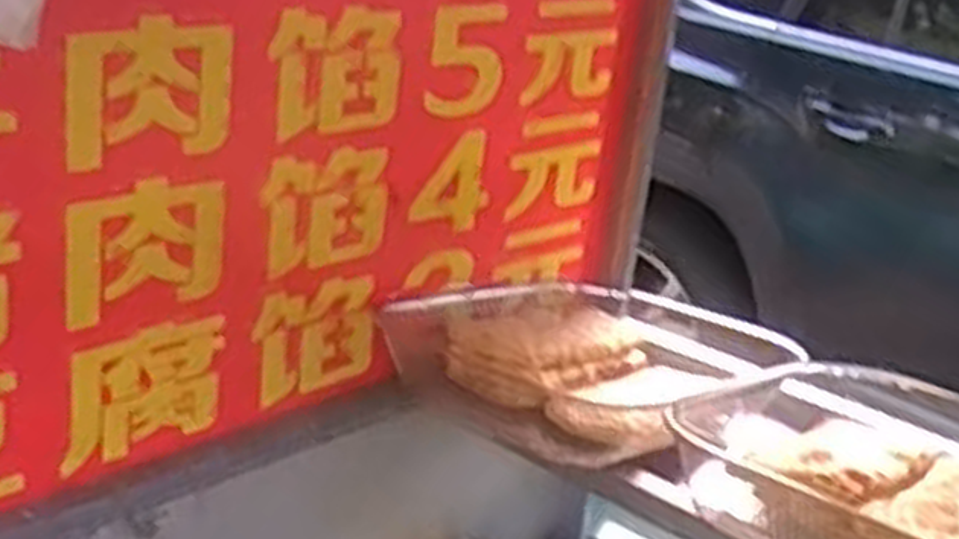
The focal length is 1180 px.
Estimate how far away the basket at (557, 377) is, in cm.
106.9
